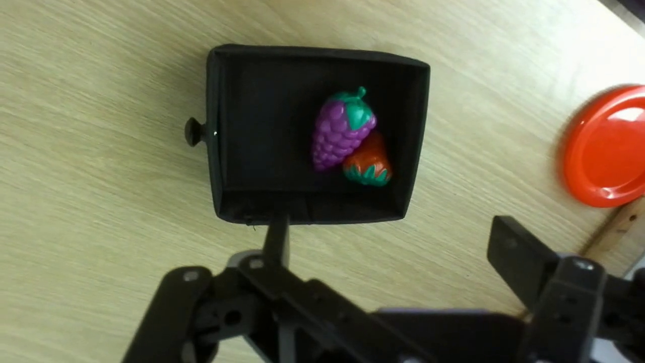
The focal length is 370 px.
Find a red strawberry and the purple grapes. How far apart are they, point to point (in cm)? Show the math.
Red strawberry: pixel (369, 155), depth ≈ 32.0 cm
Purple grapes: pixel (337, 133), depth ≈ 30.5 cm
Gap across the image ≈ 3.3 cm
Depth gap = 32.0 - 30.5 = 1.5 cm
Total distance = sqrt(gap across the image^2 + depth gap^2) = sqrt(3.3^2 + 1.5^2) = 3.6 cm
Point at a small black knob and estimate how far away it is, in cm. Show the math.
Position in the image: (193, 132)
Opposite edges: (195, 118), (195, 146)
Apparent size = 146 - 118 = 28 px
Real size ≈ 2.3 cm
Depth = focal length * real size / apparent size = 370 * 2.3 / 28 = 30.4 cm
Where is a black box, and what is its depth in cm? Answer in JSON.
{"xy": [267, 120], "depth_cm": 33.8}
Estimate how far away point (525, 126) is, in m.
0.382
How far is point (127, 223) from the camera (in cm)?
36.2
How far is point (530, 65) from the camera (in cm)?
35.8
